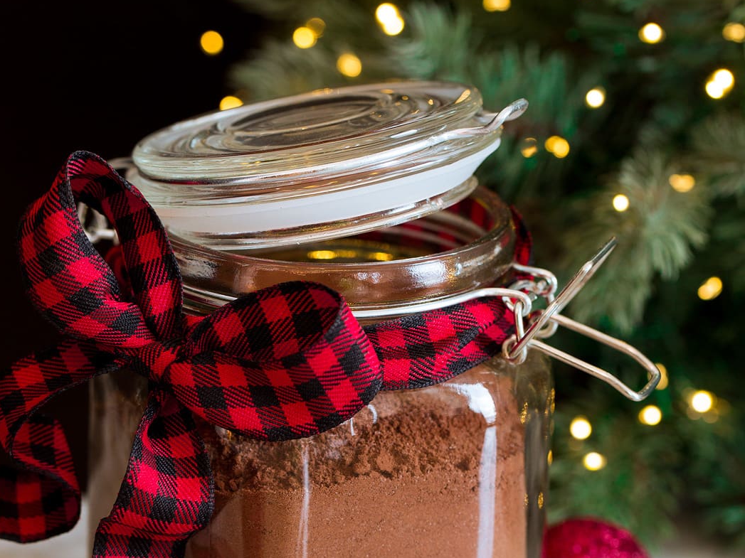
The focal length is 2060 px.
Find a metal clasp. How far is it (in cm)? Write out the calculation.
Pixel: (558, 320)
Opposite edges: (522, 269), (650, 392)
Size in the image = sqrt((650 - 522)**2 + (392 - 269)**2) = 178 px
True size ~ 4.1 cm
Depth = focal length * true size / size in the image = 2060 * 4.1 / 178 = 47.4 cm
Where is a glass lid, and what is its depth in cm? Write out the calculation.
Pixel: (317, 162)
Opposite edges: (140, 189), (524, 108)
Size in the image = sqrt((524 - 140)**2 + (189 - 108)**2) = 392 px
True size ~ 9.0 cm
Depth = focal length * true size / size in the image = 2060 * 9.0 / 392 = 47.3 cm
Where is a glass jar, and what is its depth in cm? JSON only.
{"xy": [356, 507], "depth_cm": 46.6}
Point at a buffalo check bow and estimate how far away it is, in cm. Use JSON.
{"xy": [185, 377], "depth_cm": 46.0}
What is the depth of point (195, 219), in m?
0.470
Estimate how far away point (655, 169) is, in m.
0.588
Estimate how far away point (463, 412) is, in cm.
47.1
